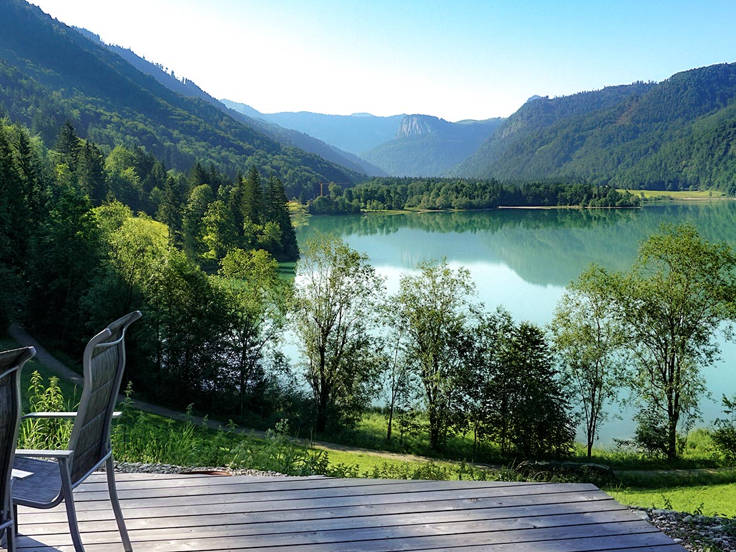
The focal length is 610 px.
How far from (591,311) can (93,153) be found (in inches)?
1816

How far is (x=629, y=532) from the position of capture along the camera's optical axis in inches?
132

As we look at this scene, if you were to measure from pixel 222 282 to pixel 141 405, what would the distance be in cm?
600

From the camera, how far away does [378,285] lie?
77.8ft

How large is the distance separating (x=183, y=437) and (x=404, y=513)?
12.2ft

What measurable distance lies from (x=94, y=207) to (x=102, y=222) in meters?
9.81

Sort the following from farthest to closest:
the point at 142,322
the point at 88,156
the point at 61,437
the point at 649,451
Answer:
1. the point at 88,156
2. the point at 142,322
3. the point at 649,451
4. the point at 61,437

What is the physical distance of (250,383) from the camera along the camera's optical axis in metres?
23.7

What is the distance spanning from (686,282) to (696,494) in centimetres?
900

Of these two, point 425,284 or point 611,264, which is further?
point 611,264

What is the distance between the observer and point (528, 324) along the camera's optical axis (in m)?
20.8

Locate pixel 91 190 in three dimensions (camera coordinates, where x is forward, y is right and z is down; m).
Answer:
(50.29, -22.95, -7.08)

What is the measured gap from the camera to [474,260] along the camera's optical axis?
56582mm

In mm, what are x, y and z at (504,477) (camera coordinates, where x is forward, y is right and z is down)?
(9558, 2102, 3116)

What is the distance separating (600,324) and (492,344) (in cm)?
374

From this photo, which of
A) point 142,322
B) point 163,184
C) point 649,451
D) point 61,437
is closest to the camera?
point 61,437

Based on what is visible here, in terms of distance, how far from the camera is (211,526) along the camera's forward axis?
3.29 m

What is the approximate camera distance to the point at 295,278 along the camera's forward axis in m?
28.1

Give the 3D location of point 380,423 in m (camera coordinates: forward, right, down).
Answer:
(23.48, 0.47, 5.62)

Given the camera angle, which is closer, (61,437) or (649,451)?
(61,437)

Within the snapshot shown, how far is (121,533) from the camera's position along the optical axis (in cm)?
301

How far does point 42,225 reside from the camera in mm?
30309

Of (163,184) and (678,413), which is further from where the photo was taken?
(163,184)
